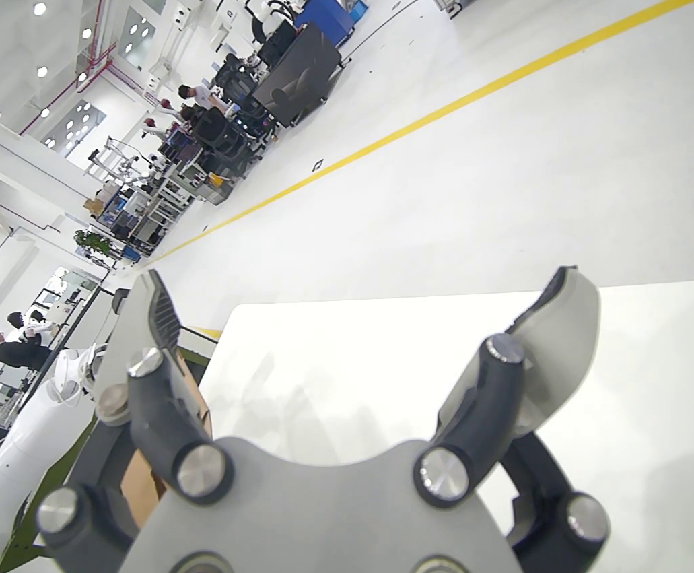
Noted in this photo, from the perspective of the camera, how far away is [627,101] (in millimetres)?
1028

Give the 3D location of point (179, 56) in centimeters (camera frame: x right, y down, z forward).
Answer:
(-335.1, -453.4, 558.7)

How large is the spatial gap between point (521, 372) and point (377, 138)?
7.895 feet

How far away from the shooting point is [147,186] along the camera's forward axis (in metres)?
5.146

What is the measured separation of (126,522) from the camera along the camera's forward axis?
70 mm

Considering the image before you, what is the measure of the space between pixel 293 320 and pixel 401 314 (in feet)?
0.893

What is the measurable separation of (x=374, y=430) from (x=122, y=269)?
707.7cm

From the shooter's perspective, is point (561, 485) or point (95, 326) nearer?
point (561, 485)

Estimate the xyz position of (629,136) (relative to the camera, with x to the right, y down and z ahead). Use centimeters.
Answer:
(95.4, -49.6, 97.7)

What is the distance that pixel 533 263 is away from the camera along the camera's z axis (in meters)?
1.044

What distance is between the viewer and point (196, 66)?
5.654 m

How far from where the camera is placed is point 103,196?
5310mm

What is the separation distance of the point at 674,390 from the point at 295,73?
134.73 inches

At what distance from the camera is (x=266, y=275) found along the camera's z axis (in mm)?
2420

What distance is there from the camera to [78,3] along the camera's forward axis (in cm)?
492.0

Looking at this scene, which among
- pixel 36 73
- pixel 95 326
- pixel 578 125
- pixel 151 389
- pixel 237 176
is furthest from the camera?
pixel 36 73

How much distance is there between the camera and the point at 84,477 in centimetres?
7.0

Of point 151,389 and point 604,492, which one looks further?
point 604,492

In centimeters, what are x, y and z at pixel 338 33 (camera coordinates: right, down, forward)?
(-11.2, -308.6, 348.9)

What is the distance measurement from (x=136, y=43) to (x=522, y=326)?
906.0 cm

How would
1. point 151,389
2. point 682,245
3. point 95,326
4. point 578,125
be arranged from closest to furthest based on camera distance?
point 151,389, point 682,245, point 578,125, point 95,326

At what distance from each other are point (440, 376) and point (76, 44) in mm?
9242

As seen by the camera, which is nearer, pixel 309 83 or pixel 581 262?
pixel 581 262
